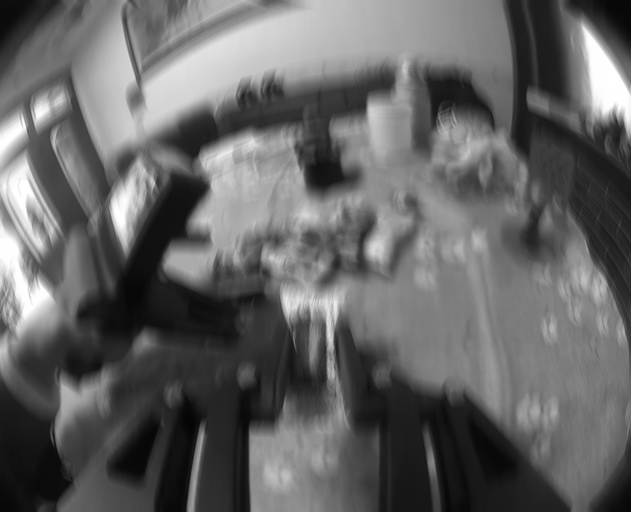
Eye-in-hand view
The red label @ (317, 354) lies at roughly 106 mm from the camera.
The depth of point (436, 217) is 257 mm.
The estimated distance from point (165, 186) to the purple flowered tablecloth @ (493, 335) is 244 mm.
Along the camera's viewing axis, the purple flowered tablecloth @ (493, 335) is 149 mm out.
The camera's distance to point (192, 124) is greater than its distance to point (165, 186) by 1320 mm.
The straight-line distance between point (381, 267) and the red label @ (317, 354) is 129 mm.
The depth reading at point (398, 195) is 287 mm.
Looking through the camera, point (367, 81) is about 1136 mm away.
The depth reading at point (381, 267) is 214 mm.
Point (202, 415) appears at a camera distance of 60 mm.
